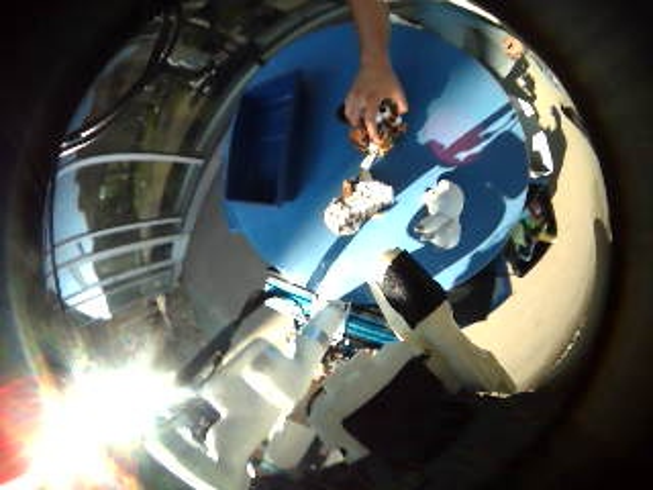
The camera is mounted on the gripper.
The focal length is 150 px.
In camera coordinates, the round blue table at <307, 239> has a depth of 46.3 cm.
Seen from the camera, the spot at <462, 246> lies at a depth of 30.4 cm.
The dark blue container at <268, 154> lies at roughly 45.3 cm from the camera.
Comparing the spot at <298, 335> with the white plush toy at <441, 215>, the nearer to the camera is the white plush toy at <441, 215>.
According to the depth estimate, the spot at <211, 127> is 119.7 cm from the camera.
